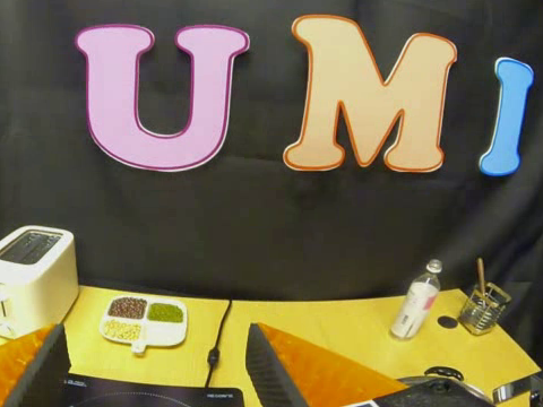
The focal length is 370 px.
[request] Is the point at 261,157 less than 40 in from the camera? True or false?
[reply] true
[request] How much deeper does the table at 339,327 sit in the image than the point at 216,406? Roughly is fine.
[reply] The table at 339,327 is farther by 12 in.
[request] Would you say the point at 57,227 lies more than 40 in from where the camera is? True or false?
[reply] false
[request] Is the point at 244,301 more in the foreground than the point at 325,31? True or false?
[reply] false
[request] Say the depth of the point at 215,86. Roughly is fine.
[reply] 23 in or so.
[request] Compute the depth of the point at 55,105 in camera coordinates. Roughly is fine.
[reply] Around 23 in.
